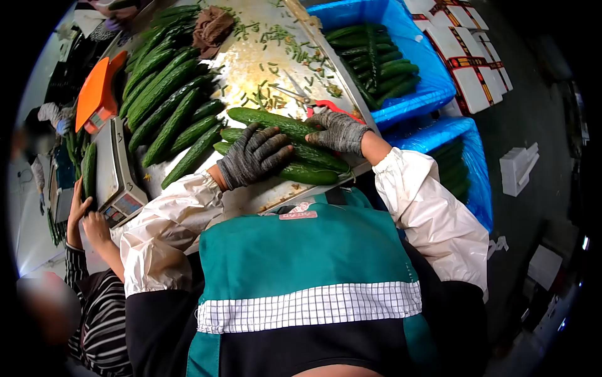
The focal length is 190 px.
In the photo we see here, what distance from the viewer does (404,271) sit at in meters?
0.17

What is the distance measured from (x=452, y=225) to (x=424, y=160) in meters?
0.11

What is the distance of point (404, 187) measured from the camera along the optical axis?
0.24 metres

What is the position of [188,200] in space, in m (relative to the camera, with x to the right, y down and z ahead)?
(-0.190, 0.019, 0.286)

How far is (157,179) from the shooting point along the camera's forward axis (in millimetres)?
450

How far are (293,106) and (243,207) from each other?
25.7 centimetres

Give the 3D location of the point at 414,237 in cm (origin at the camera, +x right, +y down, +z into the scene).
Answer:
(17.8, 7.5, 25.8)

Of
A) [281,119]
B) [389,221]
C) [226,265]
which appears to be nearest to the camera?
[226,265]

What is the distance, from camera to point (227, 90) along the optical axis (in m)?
0.40

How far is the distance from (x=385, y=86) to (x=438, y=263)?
58.0cm

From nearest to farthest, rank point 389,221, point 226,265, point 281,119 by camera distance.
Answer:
point 226,265 < point 389,221 < point 281,119

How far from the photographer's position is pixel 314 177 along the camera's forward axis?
1.232ft

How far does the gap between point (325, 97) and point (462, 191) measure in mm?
609

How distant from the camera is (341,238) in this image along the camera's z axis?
18.7 centimetres

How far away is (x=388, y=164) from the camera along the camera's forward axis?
25.6 centimetres

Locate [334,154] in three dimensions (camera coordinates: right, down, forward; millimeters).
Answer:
(71, -75, 396)

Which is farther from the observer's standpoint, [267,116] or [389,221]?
[267,116]

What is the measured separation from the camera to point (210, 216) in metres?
0.30

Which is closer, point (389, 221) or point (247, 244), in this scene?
point (247, 244)

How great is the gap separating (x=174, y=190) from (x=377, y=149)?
1.077ft

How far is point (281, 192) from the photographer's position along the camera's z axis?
0.43 m

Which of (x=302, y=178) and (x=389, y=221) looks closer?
(x=389, y=221)

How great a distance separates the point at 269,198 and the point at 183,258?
232 millimetres
